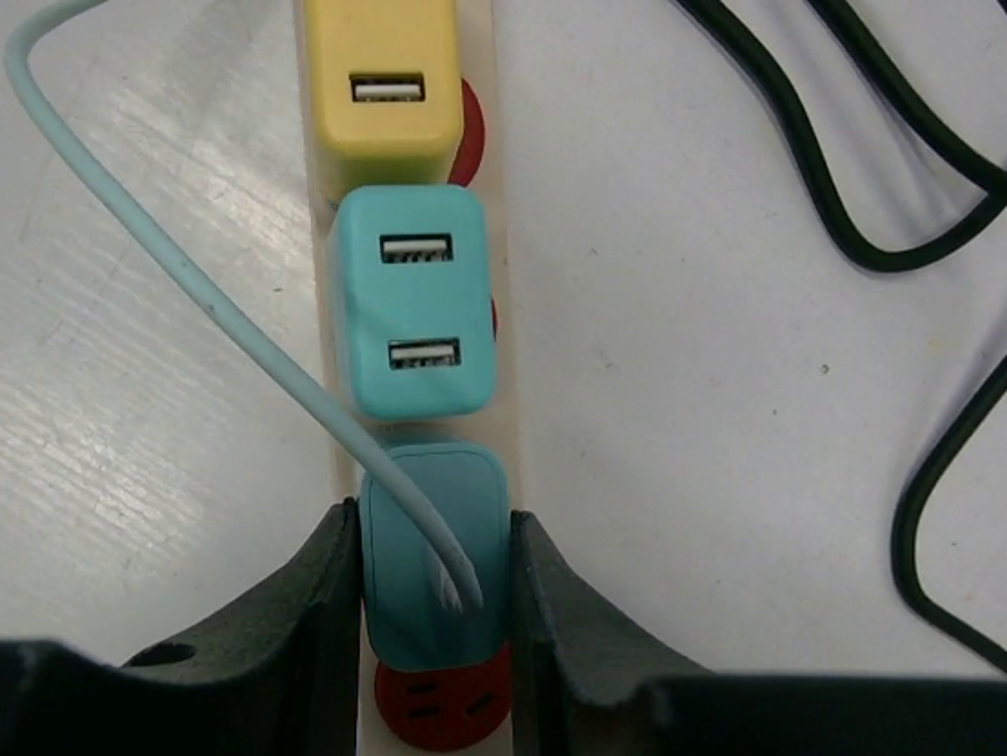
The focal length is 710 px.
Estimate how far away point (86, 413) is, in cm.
17.6
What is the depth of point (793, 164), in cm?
21.0
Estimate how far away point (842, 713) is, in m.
0.033
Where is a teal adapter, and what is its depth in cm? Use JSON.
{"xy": [408, 244], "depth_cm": 11.9}
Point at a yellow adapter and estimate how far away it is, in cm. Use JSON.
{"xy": [382, 55], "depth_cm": 11.3}
